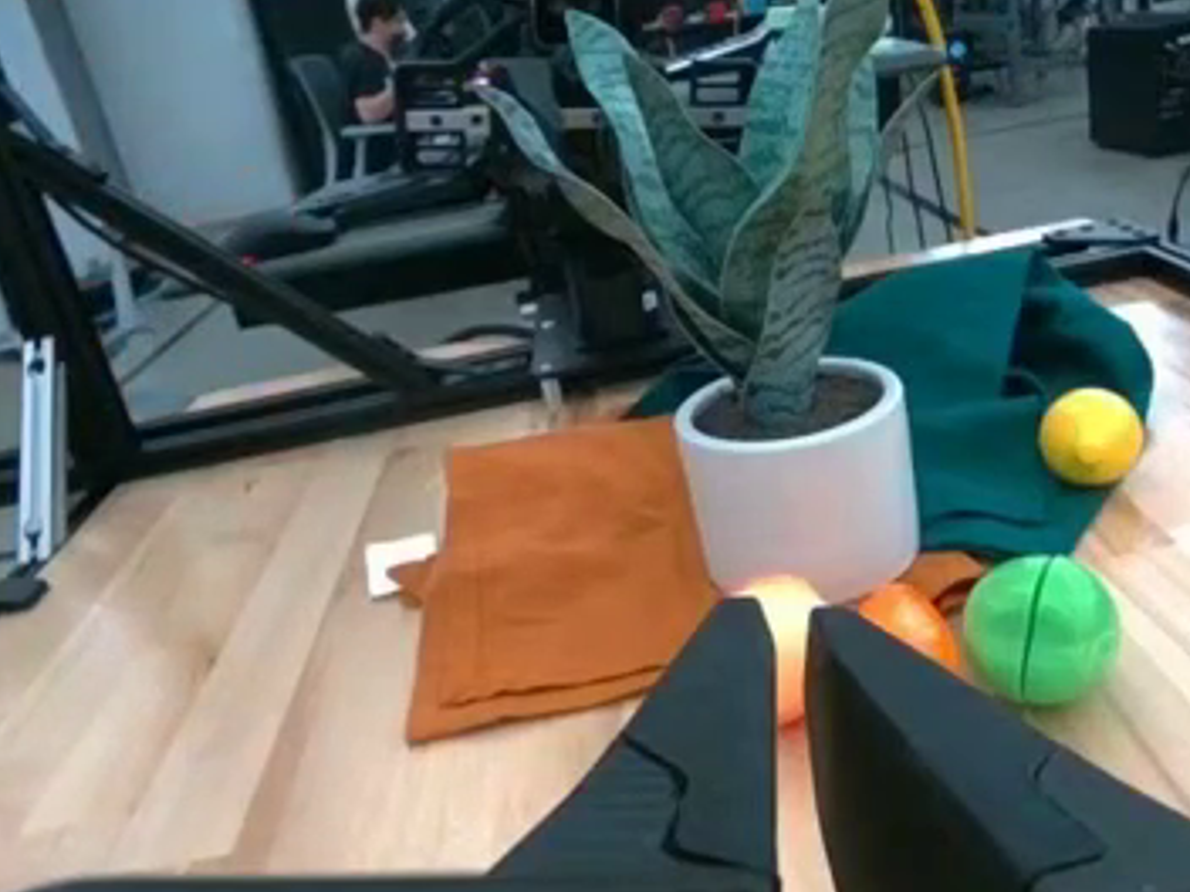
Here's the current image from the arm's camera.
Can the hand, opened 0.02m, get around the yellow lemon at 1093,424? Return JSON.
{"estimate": false}
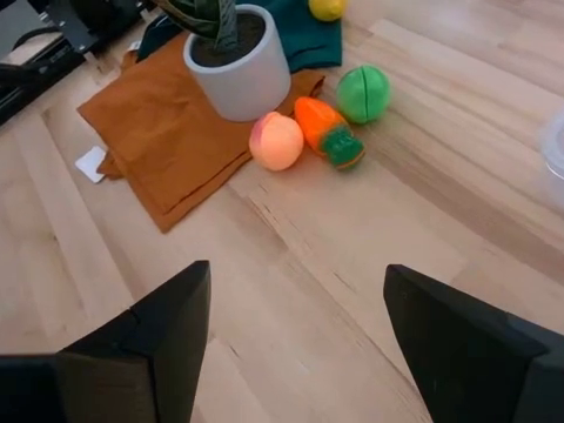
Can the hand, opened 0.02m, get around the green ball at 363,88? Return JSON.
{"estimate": false}
